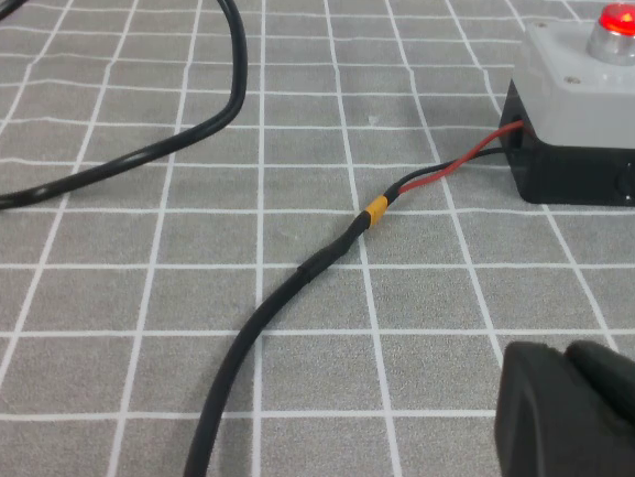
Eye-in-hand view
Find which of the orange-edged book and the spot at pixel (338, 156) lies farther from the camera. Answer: not in frame
Where in the image do you see a lit button, and how far from the camera (in centimeters)? Answer: (626, 21), 31.7 cm
So which is further, the spot at pixel (589, 411) or the spot at pixel (354, 399)? Answer: the spot at pixel (354, 399)
distance from camera to the spot at pixel (165, 345)? Answer: 27.3 cm
